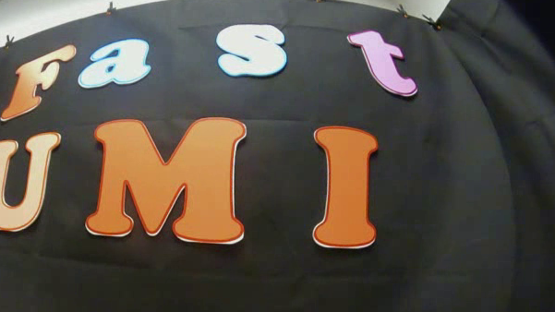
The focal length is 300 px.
Quick one: depth of pixel (x=279, y=58)? 0.834m
Quick one: depth of pixel (x=6, y=167)? 0.592m
Quick one: depth of pixel (x=83, y=301)? 0.484m
Quick one: depth of pixel (x=243, y=202)? 0.609m
Quick one: depth of pixel (x=307, y=78)? 0.782m
